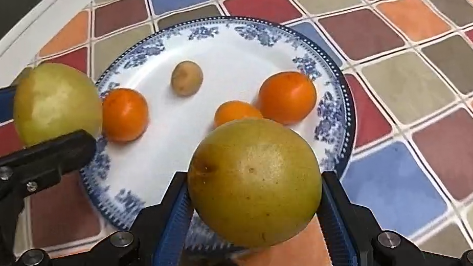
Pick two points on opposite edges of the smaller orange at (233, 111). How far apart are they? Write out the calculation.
Real size ~ 2.8 cm
Endpoints: (214, 115), (255, 107)
Size in the image = sqrt((255 - 214)**2 + (115 - 107)**2) = 42 px
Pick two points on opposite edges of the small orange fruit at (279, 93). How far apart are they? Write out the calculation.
Real size ~ 4.0 cm
Endpoints: (260, 86), (314, 106)
Size in the image = sqrt((314 - 260)**2 + (106 - 86)**2) = 58 px
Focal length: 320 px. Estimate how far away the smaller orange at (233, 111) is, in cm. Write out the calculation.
Depth = focal length * real size / size in the image = 320 * 2.8 / 42 = 21.3 cm
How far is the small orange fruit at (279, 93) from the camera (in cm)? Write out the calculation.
Depth = focal length * real size / size in the image = 320 * 4.0 / 58 = 22.1 cm
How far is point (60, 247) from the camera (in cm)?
17.8
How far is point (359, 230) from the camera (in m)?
0.07
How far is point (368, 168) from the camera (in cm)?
20.8
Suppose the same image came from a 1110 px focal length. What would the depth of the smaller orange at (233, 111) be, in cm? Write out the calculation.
Depth = focal length * real size / size in the image = 1110 * 2.8 / 42 = 74.0 cm
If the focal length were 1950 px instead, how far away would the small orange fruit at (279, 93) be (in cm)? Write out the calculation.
Depth = focal length * real size / size in the image = 1950 * 4.0 / 58 = 134.5 cm
